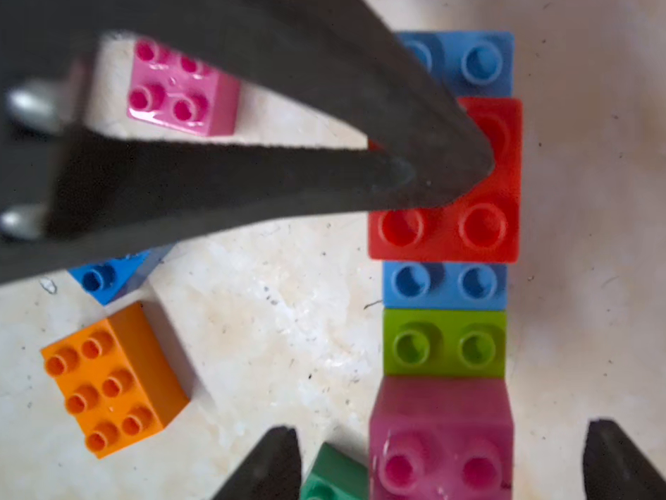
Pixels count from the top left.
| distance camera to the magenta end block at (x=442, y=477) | 102mm. |
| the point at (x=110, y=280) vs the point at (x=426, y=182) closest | The point at (x=426, y=182). |
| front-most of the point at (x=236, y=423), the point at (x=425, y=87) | The point at (x=425, y=87). |
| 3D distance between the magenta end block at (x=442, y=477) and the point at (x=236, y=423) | 146mm. |
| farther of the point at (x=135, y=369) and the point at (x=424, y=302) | The point at (x=135, y=369). |
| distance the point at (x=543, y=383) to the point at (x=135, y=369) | 166mm. |
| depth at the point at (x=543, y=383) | 194mm. |
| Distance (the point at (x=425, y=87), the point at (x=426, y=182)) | 22mm. |
